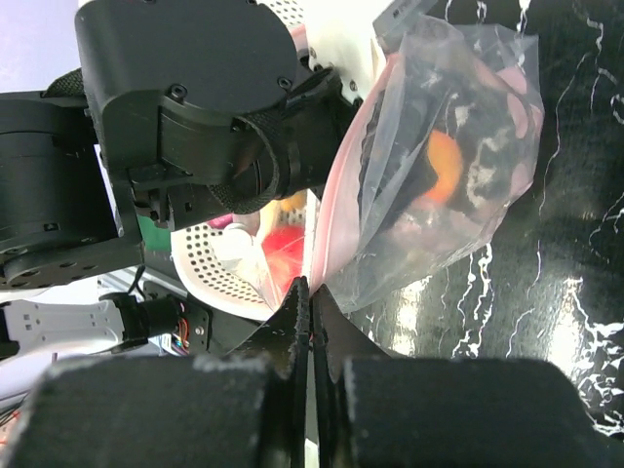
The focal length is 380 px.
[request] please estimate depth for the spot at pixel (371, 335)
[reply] 0.439m
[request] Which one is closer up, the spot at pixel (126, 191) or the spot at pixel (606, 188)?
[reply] the spot at pixel (126, 191)
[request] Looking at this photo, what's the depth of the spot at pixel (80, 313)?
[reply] 0.516m
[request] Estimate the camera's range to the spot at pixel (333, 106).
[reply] 0.209m
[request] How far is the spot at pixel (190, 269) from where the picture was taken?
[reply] 0.513m
